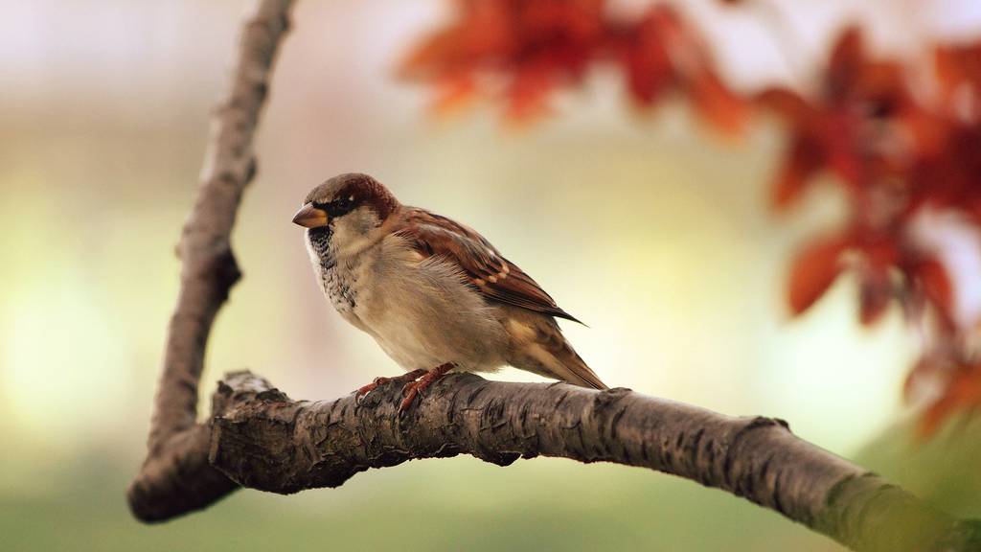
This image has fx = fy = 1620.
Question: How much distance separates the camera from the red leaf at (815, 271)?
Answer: Roughly 26.7 inches

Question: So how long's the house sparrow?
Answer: Roughly 5.7 inches

